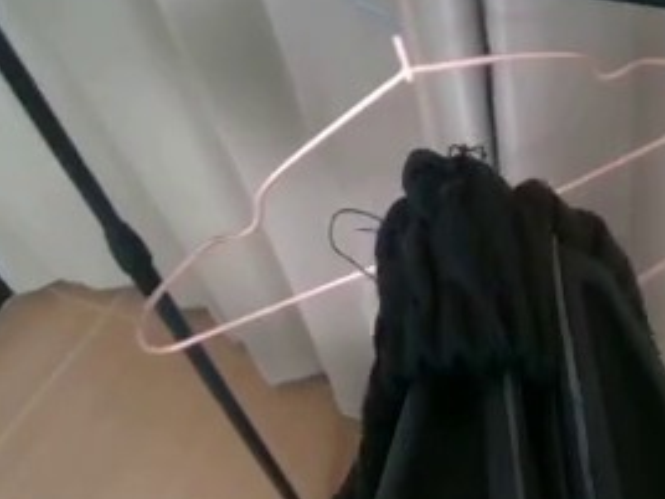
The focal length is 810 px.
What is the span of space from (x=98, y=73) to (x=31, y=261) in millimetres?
901

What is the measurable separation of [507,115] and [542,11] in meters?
0.107

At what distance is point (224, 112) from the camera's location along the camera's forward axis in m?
1.017

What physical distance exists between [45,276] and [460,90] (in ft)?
4.724

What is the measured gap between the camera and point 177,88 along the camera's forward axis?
43.35 inches

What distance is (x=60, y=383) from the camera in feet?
6.103

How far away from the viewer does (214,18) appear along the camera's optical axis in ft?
2.981

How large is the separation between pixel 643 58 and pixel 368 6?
0.266m

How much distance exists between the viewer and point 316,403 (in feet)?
5.447

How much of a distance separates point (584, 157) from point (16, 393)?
58.72 inches

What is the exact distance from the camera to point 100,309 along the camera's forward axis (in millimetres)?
1986

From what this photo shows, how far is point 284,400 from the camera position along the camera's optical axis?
168.1 cm

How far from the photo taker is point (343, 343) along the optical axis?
1.326m

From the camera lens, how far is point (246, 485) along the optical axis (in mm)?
1578

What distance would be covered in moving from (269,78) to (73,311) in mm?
1226

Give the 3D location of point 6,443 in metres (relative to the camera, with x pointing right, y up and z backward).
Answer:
(-0.666, -0.407, -1.789)

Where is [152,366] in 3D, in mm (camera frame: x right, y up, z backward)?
(-377, -256, -1824)

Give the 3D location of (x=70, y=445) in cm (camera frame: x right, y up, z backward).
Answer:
(-52.6, -40.6, -174.5)
